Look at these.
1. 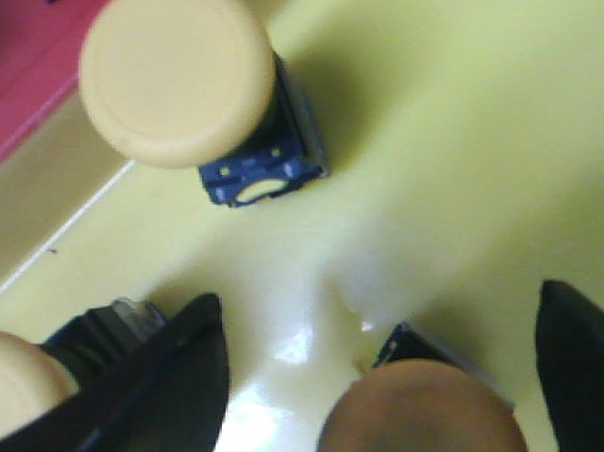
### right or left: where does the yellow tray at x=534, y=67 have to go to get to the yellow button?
Left.

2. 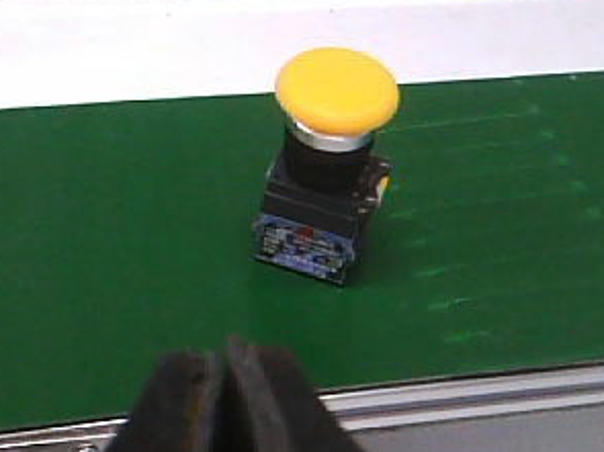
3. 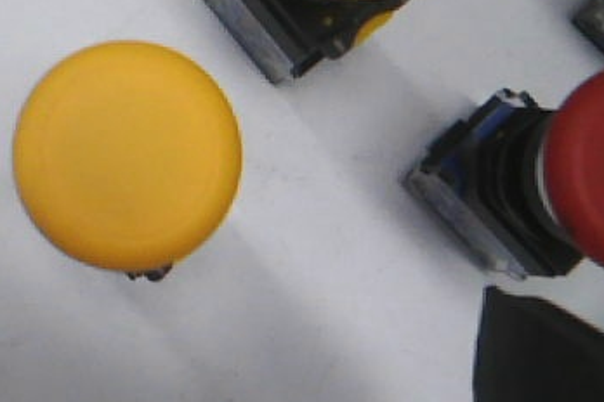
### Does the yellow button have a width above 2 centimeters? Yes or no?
Yes.

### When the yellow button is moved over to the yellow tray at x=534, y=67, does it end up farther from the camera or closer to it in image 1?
Farther.

